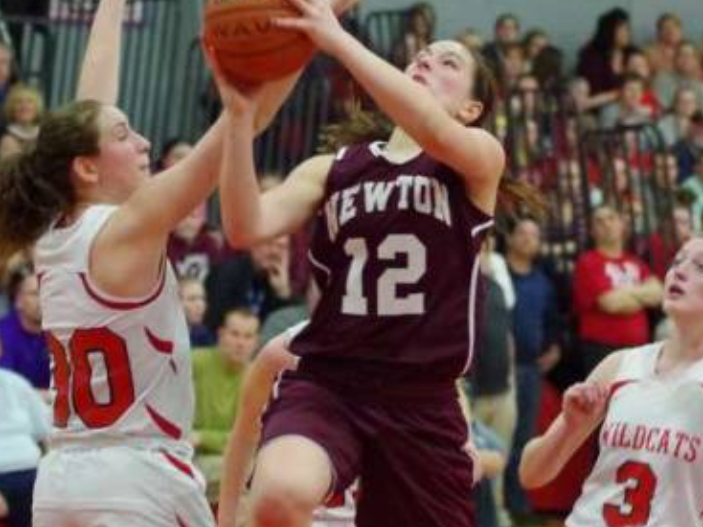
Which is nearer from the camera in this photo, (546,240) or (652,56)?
(546,240)

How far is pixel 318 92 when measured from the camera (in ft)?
45.0

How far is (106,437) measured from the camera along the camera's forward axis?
15.5ft

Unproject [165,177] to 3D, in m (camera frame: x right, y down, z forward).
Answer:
(-0.42, -0.19, 4.65)

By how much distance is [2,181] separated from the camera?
16.5 ft

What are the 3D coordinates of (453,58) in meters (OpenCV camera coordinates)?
(0.26, -0.53, 5.32)

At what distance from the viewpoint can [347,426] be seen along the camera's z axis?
4.98 meters

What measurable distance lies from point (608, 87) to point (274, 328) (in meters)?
8.29

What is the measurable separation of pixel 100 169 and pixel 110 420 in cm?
62

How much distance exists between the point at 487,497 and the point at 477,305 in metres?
5.55

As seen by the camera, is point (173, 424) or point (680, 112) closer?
point (173, 424)

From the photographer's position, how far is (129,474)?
4656 millimetres

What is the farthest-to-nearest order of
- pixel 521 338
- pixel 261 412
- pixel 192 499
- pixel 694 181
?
pixel 694 181
pixel 521 338
pixel 261 412
pixel 192 499

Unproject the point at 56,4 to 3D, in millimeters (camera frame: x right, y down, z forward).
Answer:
(-2024, -1776, 14268)

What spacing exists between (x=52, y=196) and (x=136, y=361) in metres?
0.49

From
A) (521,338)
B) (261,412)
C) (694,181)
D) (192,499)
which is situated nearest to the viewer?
(192,499)

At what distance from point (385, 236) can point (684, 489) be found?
1.09 metres

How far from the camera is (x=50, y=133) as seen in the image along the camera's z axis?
4.94 metres

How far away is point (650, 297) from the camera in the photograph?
12.6 metres

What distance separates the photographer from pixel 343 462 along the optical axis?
193 inches

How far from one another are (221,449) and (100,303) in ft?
18.4

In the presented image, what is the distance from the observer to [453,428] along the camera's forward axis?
5125mm

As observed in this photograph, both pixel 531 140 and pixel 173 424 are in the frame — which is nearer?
pixel 173 424
